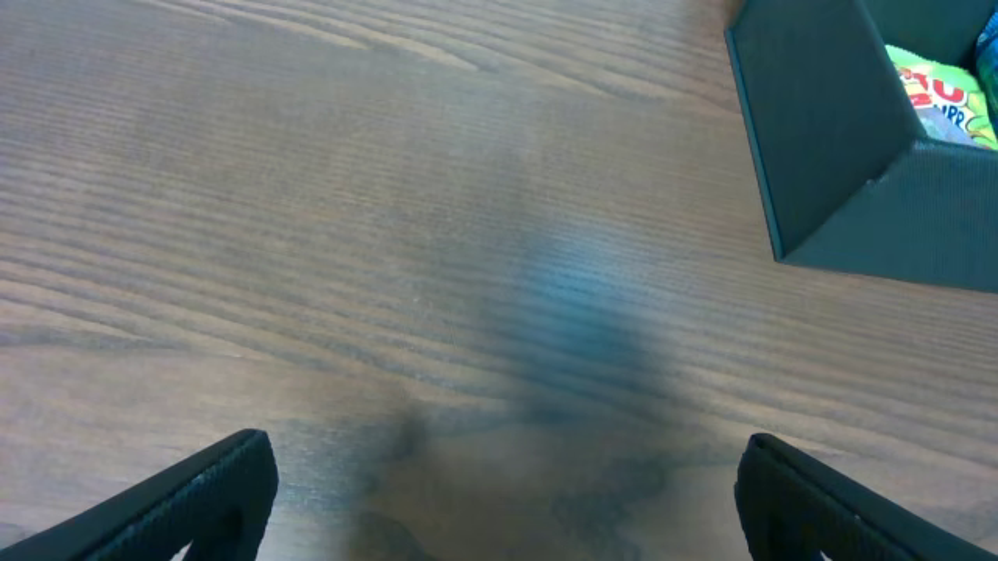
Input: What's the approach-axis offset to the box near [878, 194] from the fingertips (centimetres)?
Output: 12.1
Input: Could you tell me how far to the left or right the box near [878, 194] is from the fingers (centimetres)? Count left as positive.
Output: -14.8
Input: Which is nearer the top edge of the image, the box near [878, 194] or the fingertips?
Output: the box near [878, 194]
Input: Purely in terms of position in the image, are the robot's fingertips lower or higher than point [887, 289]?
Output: lower
